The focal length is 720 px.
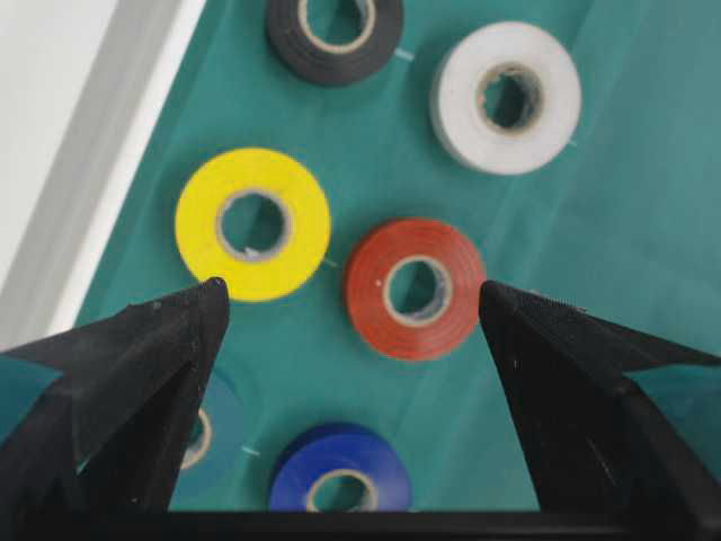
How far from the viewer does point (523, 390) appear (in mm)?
141

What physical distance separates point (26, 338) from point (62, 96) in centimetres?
12.2

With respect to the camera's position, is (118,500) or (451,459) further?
(451,459)

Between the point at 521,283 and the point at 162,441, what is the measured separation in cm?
30.3

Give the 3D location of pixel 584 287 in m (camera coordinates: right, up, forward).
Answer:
(0.135, -0.013, 0.411)

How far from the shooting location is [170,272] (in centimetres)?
36.6

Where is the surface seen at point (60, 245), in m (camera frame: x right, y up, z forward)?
(-0.144, 0.010, 0.356)

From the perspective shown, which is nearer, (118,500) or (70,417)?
(70,417)

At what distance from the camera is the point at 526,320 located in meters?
0.133

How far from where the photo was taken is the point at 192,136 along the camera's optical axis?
359 mm

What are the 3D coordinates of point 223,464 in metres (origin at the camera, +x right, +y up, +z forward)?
(-0.065, -0.102, 0.367)

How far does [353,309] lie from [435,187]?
3.17 inches

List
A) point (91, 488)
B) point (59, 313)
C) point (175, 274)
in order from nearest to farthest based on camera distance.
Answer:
point (91, 488) < point (59, 313) < point (175, 274)

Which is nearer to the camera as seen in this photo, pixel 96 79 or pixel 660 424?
pixel 660 424

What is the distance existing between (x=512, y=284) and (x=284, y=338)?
13.1cm

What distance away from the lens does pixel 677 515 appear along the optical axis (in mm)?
85

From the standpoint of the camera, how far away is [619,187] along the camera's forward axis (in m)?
0.407

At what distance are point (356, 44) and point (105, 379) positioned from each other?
28.1cm

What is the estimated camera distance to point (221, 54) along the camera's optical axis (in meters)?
0.357

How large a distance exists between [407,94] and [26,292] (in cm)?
21.9

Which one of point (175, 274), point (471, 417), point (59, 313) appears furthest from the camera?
point (471, 417)

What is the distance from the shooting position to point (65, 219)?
357 millimetres

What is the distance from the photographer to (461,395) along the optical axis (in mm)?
405
